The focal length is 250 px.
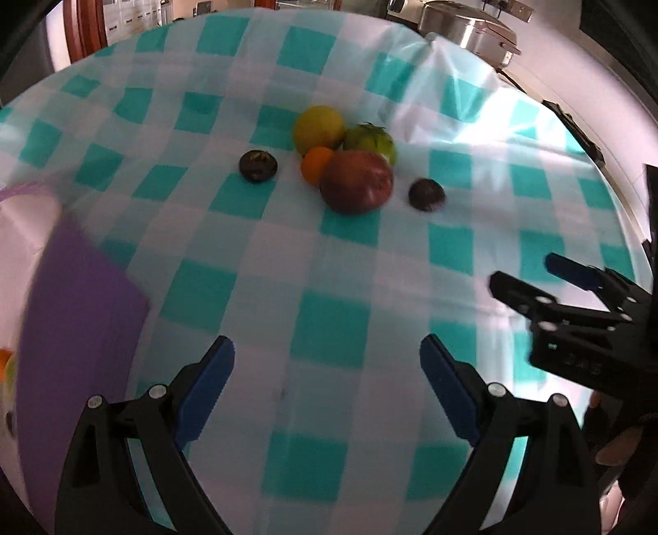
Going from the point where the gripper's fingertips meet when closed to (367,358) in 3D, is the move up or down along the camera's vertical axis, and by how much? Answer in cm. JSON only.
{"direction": "down", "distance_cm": 3.2}

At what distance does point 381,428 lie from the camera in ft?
0.533

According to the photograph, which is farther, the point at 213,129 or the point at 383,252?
the point at 213,129

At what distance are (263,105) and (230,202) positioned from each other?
138mm

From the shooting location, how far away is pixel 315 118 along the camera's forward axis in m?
0.232

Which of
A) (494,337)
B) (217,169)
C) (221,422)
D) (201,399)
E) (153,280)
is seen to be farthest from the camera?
(217,169)

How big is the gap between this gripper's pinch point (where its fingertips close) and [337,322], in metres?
0.066

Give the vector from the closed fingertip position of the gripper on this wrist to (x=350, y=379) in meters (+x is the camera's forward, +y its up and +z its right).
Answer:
(0.047, -0.046, 0.017)

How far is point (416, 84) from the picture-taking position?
0.749 ft

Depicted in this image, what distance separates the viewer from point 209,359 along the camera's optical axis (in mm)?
88

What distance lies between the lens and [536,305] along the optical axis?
0.323ft

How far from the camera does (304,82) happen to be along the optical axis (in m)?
0.239

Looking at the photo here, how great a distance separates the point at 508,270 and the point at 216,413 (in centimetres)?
30.0

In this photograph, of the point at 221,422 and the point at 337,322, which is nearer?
the point at 221,422

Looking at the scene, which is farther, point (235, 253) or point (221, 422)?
point (235, 253)

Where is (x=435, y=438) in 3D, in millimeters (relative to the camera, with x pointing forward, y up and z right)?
(161, -137, 88)

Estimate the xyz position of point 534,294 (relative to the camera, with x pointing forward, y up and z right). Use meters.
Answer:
(0.106, -0.013, 0.115)

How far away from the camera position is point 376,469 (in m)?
0.146

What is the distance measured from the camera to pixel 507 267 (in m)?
0.222

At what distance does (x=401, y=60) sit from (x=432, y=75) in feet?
0.133

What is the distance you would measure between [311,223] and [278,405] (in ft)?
0.524

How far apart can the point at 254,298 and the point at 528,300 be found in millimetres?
189

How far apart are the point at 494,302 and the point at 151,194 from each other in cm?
39.2

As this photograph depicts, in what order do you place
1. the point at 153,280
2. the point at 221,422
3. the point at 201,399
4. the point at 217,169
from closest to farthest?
the point at 201,399, the point at 221,422, the point at 153,280, the point at 217,169

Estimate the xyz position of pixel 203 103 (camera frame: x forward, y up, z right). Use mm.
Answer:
(244, 214, -159)

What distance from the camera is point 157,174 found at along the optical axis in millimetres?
235

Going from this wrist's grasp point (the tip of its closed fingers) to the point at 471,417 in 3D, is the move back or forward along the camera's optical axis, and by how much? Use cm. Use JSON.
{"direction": "back", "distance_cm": 6.7}
